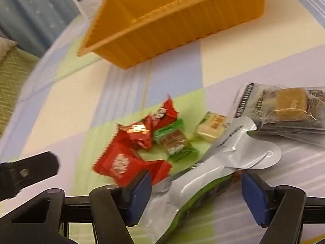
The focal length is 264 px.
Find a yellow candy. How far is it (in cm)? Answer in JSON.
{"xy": [213, 127], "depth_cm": 21.1}
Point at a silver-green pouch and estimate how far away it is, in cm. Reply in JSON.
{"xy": [214, 178], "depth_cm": 16.3}
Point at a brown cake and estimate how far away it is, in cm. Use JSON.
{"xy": [293, 111], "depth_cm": 16.4}
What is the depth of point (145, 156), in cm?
23.5
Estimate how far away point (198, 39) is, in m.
0.340
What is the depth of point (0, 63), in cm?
101.2
